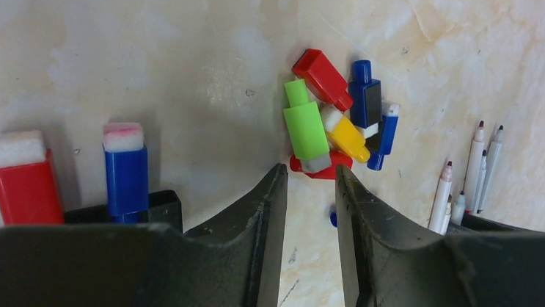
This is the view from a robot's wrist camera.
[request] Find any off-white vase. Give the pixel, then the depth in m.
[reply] The camera can't see the off-white vase from here.
[request] Is the pen caps at pixel (x=305, y=127) within 0.01 metres of the gripper's line of approach? (Y/N)
[reply] N
